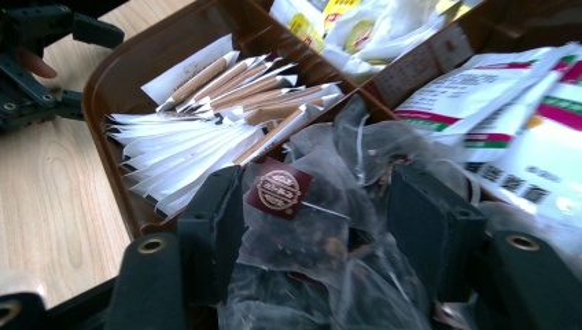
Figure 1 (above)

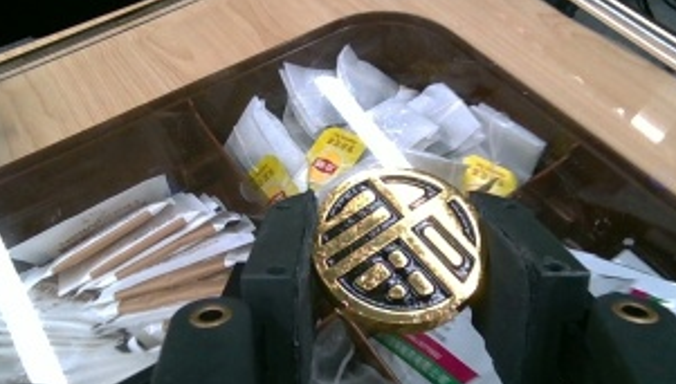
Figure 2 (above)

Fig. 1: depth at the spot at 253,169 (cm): 14
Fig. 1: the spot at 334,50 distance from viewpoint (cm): 17
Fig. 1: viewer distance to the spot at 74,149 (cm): 24
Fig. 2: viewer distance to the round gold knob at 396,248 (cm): 9
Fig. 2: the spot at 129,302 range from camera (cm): 19
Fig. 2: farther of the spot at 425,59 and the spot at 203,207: spot at 425,59
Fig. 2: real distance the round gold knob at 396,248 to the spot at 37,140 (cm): 28
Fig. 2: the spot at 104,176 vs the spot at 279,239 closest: spot at 279,239
